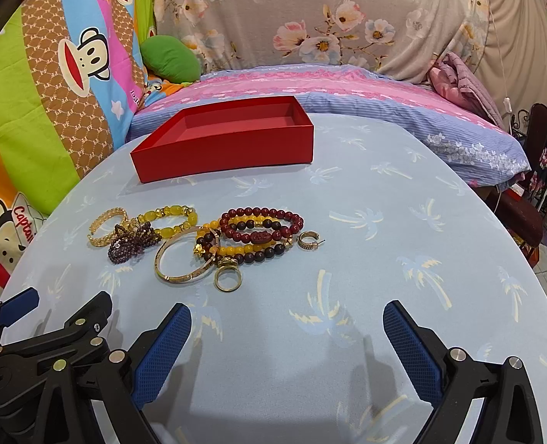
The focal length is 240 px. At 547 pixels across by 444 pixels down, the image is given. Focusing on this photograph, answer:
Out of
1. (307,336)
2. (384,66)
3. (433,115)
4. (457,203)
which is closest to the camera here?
(307,336)

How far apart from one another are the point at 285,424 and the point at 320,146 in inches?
13.13

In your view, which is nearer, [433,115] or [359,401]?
[359,401]

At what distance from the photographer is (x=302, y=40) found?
3.222 feet

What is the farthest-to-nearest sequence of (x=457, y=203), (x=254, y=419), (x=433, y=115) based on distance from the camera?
(x=433, y=115) → (x=457, y=203) → (x=254, y=419)

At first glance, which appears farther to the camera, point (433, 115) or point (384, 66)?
point (384, 66)

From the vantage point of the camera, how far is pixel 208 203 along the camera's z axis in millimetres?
244

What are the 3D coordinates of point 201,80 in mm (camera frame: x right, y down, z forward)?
(-359, -696, 984)

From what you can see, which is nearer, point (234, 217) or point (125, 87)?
point (234, 217)

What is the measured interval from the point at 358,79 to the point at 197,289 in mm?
1094

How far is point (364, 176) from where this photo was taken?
0.266m

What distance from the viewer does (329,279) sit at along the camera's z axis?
16.1cm

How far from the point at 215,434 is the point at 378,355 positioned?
10.4cm

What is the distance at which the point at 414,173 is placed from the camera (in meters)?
0.270

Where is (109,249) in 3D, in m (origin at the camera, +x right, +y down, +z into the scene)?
(-0.163, 0.024, 0.196)

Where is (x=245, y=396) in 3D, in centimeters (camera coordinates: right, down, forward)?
(-1.7, 9.4, 10.4)

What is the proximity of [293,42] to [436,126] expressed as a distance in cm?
92.9

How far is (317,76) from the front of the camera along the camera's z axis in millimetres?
887

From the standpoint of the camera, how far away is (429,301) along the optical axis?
136 millimetres

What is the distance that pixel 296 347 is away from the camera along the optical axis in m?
0.126

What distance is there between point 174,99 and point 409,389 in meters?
0.848

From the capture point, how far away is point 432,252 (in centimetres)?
16.9

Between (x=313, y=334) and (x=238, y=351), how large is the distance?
0.047m
